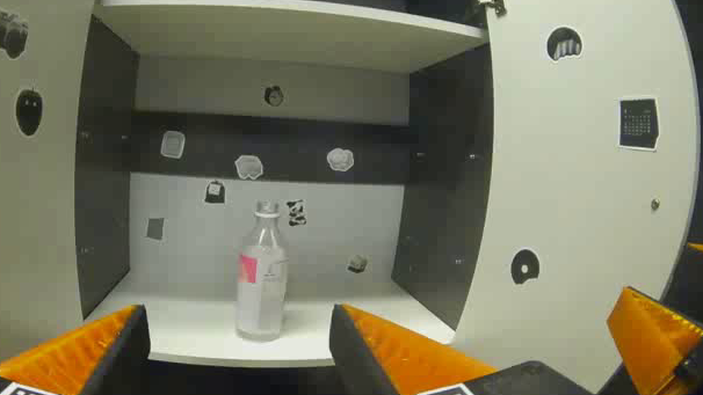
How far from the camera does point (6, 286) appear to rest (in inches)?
6.98

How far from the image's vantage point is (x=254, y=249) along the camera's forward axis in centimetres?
41.5

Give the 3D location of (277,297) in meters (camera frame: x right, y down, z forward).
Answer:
(-0.083, 0.140, 0.434)

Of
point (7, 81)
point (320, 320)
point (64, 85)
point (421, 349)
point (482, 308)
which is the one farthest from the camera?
point (320, 320)

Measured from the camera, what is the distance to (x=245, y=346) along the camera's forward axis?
1.330ft

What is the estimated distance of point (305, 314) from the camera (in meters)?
0.532

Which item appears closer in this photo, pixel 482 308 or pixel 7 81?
pixel 7 81

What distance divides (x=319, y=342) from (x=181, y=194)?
0.359 metres

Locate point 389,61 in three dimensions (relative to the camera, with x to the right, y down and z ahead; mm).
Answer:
(74, -252, 585)

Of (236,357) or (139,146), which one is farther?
(139,146)

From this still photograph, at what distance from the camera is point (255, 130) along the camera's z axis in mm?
601

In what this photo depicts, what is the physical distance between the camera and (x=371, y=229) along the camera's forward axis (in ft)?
2.229

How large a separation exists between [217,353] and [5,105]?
36.0cm

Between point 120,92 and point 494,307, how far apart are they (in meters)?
0.604

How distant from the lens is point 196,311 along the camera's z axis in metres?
0.490

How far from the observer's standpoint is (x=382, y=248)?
69.1cm

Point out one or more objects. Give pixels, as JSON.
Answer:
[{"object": "clear bottle", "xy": [260, 277]}]

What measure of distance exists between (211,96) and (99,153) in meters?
0.243
